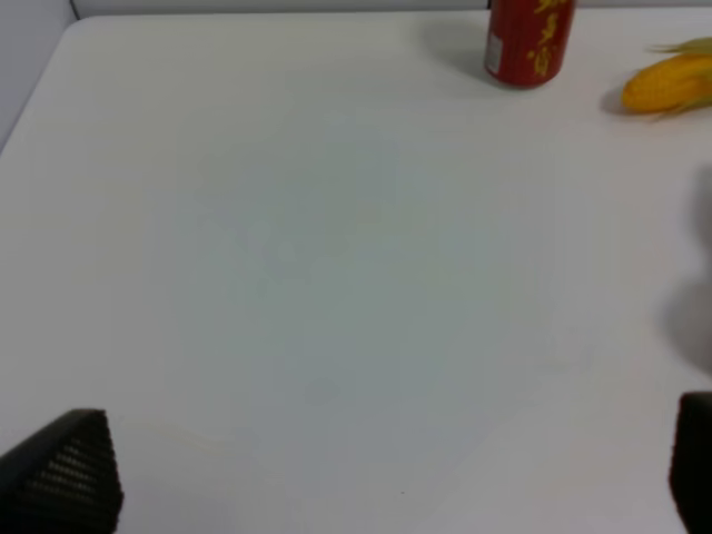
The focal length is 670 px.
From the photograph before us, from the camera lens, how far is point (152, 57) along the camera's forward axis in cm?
53.5

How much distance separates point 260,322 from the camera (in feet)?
1.222

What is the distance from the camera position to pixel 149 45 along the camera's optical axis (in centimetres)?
54.5

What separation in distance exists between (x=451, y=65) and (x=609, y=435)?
1.018ft

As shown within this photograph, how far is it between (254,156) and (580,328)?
0.237 m

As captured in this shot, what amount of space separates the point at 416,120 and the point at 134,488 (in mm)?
303

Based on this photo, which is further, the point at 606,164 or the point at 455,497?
the point at 606,164

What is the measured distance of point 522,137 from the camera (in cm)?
47.0

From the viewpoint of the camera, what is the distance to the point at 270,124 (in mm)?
482

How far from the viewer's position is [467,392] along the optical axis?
0.344 metres

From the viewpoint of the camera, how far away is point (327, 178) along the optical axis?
0.445 meters

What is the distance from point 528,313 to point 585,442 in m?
0.077

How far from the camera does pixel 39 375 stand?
35.2 cm

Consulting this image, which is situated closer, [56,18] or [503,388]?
[503,388]

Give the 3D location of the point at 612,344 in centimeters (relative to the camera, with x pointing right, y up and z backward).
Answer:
(13.7, -4.4, -36.2)

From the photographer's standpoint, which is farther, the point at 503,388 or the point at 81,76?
the point at 81,76

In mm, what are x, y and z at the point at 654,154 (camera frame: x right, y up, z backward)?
(201, 72, -457)

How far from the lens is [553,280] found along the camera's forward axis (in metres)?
0.389

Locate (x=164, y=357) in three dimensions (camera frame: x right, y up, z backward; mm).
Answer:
(-100, -50, -358)

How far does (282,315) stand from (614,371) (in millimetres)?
178

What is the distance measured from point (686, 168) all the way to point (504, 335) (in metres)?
0.189
